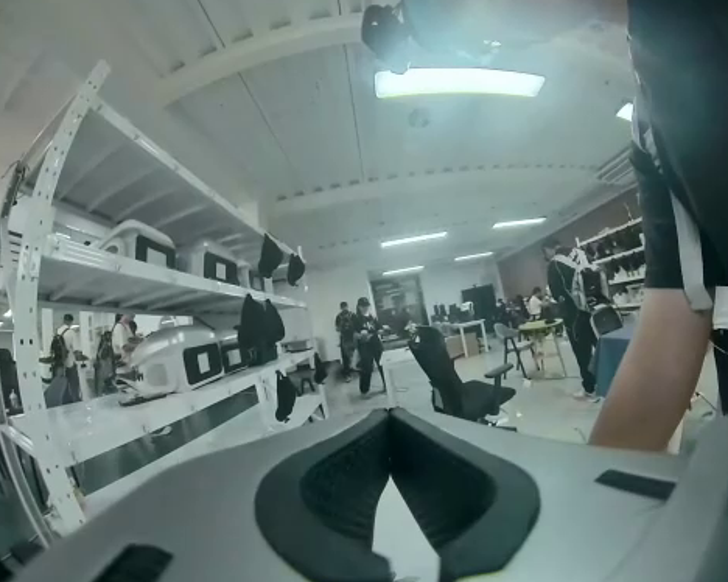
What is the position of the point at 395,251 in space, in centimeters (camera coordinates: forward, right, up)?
(493.6, 67.6, 85.3)

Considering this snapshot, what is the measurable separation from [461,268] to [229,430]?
4891 mm

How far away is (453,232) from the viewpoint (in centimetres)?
483.0

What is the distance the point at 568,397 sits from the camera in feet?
6.240

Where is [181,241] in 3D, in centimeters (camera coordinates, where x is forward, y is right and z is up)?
(136.1, -123.0, 33.4)

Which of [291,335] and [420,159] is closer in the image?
[420,159]

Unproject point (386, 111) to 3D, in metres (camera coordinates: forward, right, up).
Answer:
(1.878, 0.188, 1.675)

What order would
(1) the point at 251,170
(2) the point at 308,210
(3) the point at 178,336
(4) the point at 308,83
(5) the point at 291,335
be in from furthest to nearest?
(5) the point at 291,335 → (2) the point at 308,210 → (1) the point at 251,170 → (4) the point at 308,83 → (3) the point at 178,336

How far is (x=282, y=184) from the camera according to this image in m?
2.814

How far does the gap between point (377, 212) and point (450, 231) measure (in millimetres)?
1927

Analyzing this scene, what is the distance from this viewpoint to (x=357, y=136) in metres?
2.185

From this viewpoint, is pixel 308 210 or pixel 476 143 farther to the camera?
pixel 308 210

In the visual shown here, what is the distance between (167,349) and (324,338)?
4.354 meters

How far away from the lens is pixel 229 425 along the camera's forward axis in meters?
1.411

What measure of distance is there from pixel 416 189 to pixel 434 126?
1036 mm

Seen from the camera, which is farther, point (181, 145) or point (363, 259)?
point (363, 259)

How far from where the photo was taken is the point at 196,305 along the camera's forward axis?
1261mm

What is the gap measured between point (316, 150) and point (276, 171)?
0.579m

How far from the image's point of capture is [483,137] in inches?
90.01

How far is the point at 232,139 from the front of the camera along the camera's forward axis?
73.64 inches

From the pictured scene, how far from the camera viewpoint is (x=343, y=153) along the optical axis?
243.2 cm

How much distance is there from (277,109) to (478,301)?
4.856 metres

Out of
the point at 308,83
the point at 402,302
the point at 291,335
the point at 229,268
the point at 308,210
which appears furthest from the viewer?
the point at 291,335
